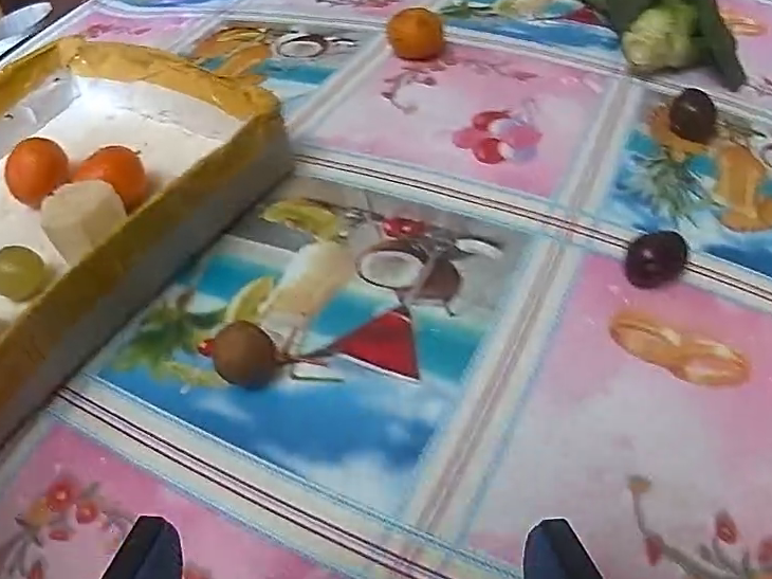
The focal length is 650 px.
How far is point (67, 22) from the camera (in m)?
0.46
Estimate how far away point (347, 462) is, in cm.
19.8
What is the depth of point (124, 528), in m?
0.19
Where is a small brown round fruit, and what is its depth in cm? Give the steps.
Pixel: (241, 353)
Edges: (218, 330), (270, 381)
Size in the image = √((270 - 218)² + (381 - 330)²) = 73 px
Real size ≈ 2.4 cm
Distance from the camera = focal length × real size / size in the image = 650 × 2.4 / 73 = 21.4 cm
